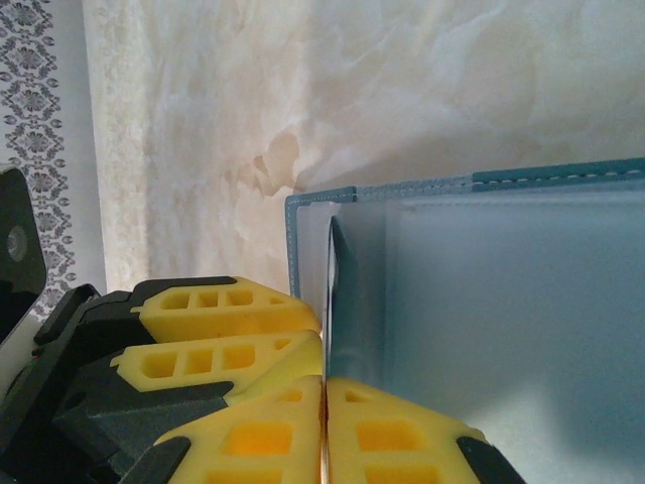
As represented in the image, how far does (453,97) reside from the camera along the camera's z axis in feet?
0.350

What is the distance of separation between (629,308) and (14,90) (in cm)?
74.6

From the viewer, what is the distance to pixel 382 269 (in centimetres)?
12.6

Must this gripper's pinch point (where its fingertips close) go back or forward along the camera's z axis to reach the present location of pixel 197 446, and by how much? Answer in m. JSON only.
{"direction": "back", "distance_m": 0.032}

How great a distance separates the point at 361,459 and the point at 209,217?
0.704 feet

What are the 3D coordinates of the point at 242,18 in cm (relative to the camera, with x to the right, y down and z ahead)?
(-4.0, -11.3, 19.5)

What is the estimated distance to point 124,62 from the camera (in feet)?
1.291

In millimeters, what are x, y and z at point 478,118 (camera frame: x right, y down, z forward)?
(40, -33, 101)

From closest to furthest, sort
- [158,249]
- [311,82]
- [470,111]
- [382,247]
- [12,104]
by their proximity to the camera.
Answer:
[470,111]
[382,247]
[311,82]
[158,249]
[12,104]

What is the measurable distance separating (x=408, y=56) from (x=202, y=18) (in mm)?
171

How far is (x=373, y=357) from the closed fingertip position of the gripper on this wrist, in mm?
42

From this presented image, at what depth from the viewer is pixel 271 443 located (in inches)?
2.85

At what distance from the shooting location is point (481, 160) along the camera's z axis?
0.334ft

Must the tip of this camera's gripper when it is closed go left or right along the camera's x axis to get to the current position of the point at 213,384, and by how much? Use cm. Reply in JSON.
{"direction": "left", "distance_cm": 3.1}

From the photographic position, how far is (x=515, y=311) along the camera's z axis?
0.090 meters

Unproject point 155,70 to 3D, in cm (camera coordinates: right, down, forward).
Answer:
(-13.3, -14.0, 31.3)

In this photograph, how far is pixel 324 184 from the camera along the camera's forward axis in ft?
0.508

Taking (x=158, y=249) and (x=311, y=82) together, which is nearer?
(x=311, y=82)

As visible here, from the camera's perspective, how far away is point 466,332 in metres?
0.101

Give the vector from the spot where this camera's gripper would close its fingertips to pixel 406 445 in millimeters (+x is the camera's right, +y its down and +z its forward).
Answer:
(14, 0, -23)

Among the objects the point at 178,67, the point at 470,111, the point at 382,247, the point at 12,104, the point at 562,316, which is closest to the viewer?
the point at 562,316

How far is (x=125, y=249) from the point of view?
46.8 cm

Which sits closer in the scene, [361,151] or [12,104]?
[361,151]

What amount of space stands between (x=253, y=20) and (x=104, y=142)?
418mm

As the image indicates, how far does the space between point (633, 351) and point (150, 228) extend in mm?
369

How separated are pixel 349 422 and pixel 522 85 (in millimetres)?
84

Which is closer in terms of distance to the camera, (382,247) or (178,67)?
(382,247)
